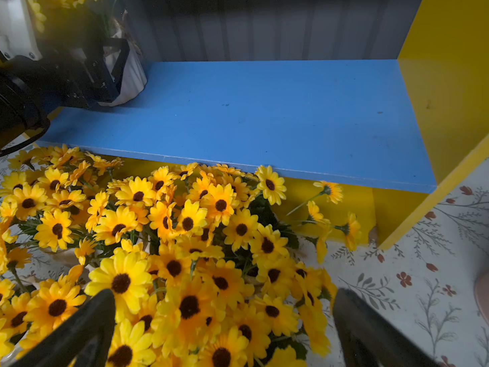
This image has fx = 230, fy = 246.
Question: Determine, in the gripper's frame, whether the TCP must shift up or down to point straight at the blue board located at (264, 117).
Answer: up

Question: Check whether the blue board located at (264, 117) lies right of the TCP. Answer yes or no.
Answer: yes

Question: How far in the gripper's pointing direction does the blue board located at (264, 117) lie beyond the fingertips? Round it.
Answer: about 0.22 meters

